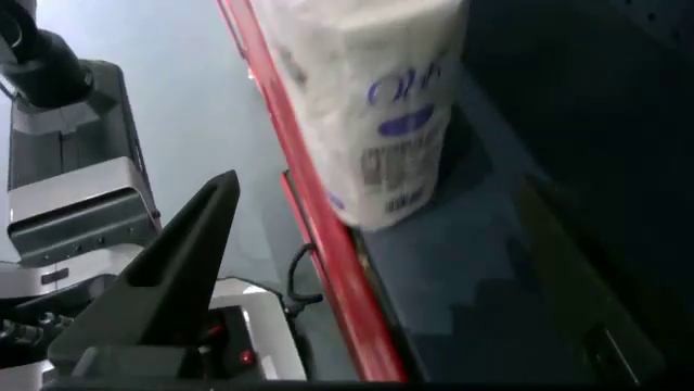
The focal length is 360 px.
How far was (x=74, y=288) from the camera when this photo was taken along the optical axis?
1.171 ft

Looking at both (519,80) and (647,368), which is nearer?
(647,368)

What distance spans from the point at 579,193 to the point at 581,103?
0.079 metres

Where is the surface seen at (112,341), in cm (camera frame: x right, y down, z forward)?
(-4.2, 2.6, 6.4)

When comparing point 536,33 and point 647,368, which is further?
point 536,33

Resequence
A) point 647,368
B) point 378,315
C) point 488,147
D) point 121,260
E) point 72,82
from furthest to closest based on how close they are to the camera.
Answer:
point 72,82, point 121,260, point 488,147, point 378,315, point 647,368

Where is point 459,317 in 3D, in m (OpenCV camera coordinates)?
(0.066, 0.071, 0.208)

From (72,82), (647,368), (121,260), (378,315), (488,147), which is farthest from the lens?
(72,82)

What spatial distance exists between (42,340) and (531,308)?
0.419m

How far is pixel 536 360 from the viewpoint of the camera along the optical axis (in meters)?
0.193

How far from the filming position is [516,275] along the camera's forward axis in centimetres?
21.4

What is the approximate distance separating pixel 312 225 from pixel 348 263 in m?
0.040

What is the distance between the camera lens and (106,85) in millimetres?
525

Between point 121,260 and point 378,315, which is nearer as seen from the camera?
point 378,315

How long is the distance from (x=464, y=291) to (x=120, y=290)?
7.33 inches

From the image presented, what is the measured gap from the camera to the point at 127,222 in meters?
0.433

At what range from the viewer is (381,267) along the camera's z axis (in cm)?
22.4

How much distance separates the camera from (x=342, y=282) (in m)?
0.229

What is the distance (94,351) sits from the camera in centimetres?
6.2

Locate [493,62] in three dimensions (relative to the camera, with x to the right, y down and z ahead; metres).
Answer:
(0.122, -0.111, 0.296)

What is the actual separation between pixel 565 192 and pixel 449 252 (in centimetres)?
9.0

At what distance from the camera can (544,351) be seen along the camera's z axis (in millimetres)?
194

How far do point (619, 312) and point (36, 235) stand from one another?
20.87 inches
